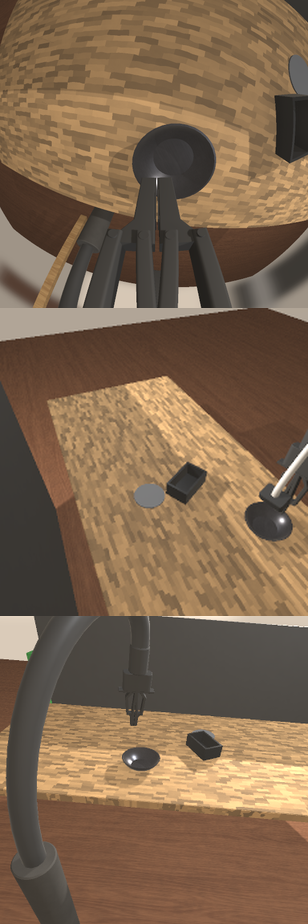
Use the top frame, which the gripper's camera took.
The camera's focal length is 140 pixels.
Q1. Is the tool tip left of the tray?
A1. yes

Q2. How far forward until the jaws are level with the tray (mm)? Tell me briefly.
A2. Around 93 millimetres to go.

